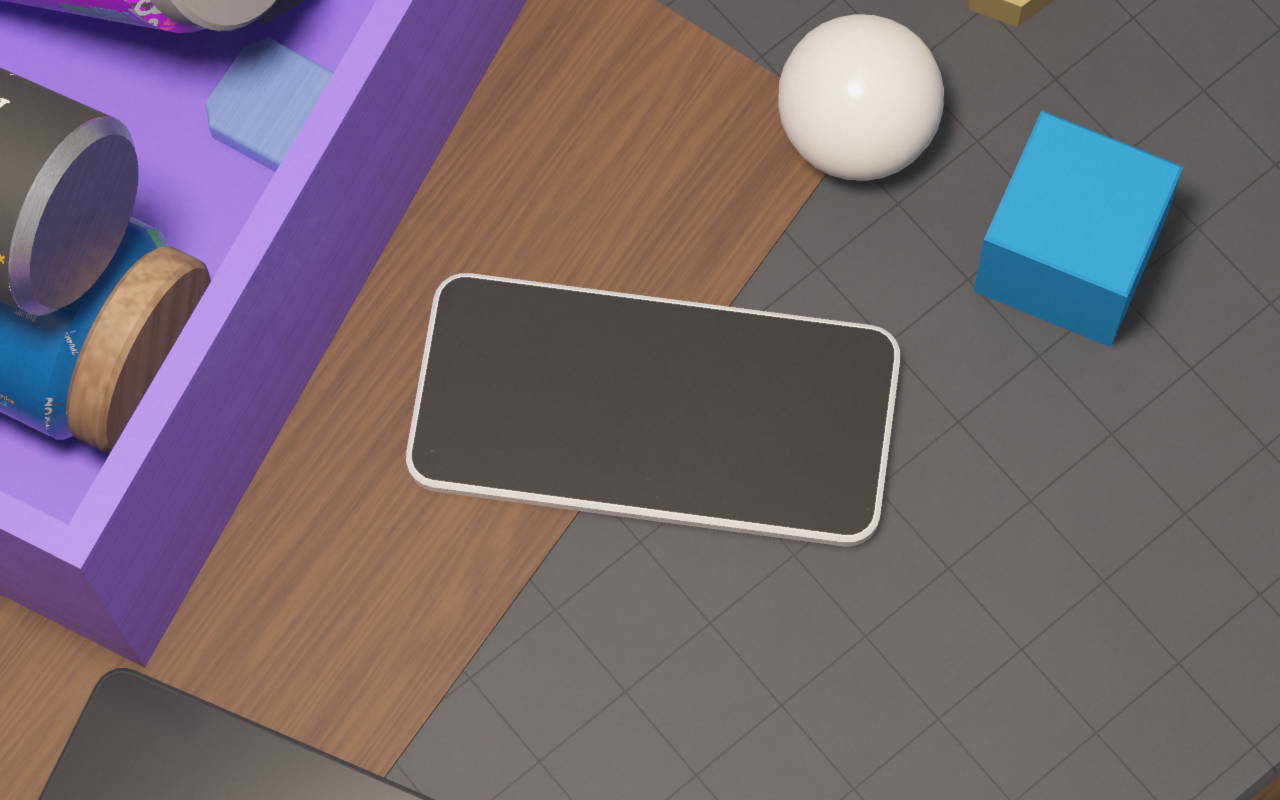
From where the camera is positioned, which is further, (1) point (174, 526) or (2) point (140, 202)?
(2) point (140, 202)

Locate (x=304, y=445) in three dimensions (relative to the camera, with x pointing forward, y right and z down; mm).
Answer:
(1147, -114, 16)

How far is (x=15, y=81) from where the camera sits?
1.038 metres

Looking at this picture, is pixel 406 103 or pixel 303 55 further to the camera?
pixel 303 55

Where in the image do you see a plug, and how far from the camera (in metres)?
[265,101], 1.170 metres

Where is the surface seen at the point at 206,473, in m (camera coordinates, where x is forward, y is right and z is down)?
(1.088, -0.140, 0.024)

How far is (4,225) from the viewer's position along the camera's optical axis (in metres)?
1.011

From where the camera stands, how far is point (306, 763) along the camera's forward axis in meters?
1.102

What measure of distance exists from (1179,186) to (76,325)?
1.258 ft

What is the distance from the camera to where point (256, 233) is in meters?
1.043

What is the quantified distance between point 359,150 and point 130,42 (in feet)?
0.482

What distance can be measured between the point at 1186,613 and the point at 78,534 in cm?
37.0

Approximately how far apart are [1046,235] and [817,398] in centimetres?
9.6

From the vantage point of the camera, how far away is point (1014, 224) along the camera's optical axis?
111.4cm

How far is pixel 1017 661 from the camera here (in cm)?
111.9

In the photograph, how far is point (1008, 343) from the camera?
3.789ft

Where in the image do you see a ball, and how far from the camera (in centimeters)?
[860,97], 112.5 centimeters

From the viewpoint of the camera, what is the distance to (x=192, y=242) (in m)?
1.168
